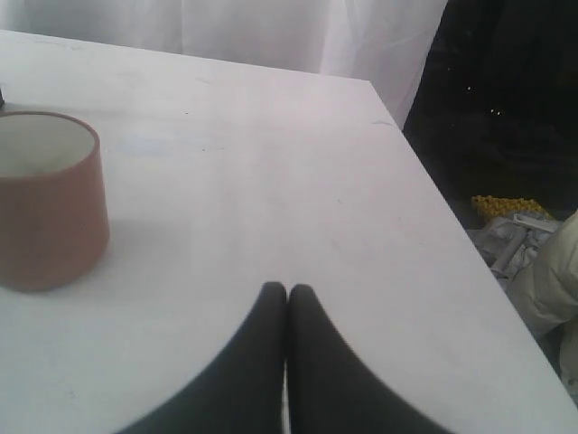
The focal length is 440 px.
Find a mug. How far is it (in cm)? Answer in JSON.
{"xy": [47, 202], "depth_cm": 25.7}
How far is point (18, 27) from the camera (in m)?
0.733
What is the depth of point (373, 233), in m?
0.397
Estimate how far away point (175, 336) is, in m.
0.281
